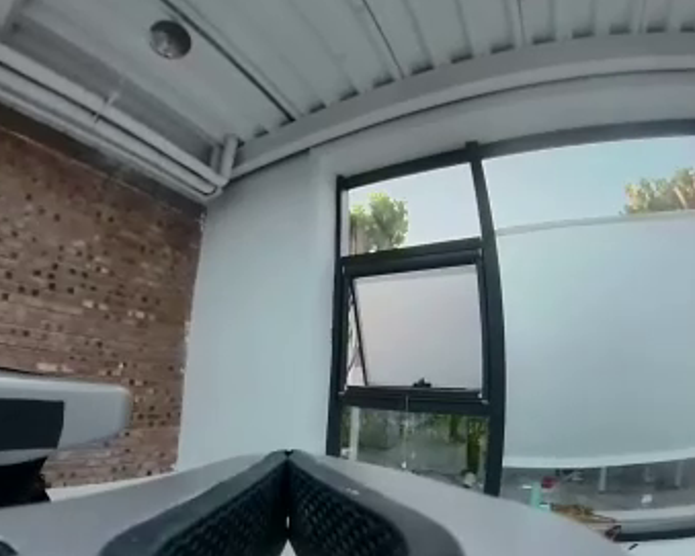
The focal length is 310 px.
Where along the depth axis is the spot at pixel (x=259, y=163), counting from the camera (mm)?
2176 mm
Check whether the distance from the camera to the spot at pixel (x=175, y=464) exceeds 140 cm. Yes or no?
yes
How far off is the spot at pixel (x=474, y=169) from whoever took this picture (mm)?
1801 mm
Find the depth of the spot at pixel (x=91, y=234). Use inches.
59.7 in
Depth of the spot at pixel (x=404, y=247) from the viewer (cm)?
186.8 cm
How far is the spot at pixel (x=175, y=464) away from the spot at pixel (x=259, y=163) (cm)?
233.3 cm
